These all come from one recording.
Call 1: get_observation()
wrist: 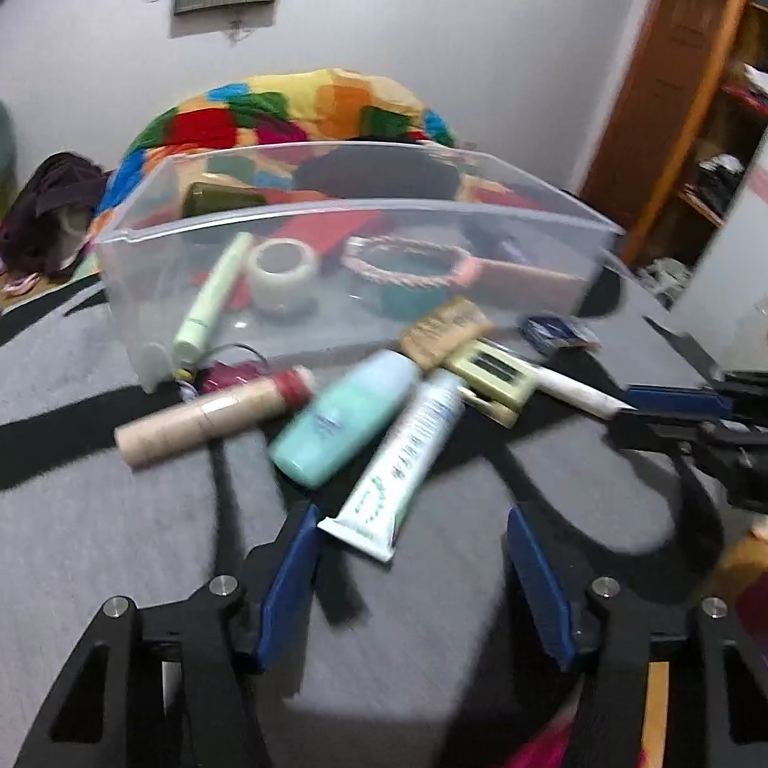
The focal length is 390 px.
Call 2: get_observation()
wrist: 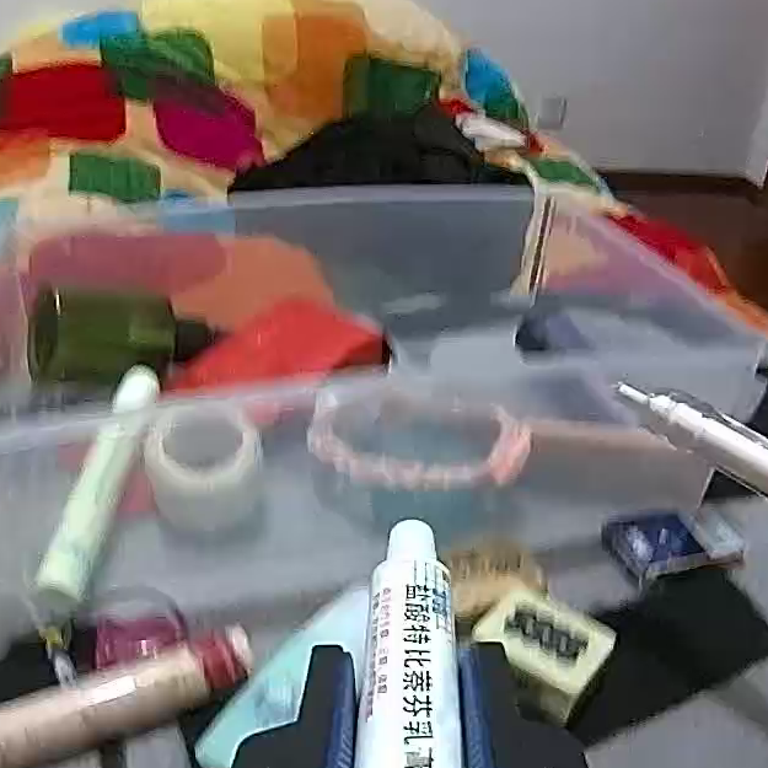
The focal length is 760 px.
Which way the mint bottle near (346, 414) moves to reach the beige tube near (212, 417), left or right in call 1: left.
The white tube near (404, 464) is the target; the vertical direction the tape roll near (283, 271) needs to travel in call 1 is down.
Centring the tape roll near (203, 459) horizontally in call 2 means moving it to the right.
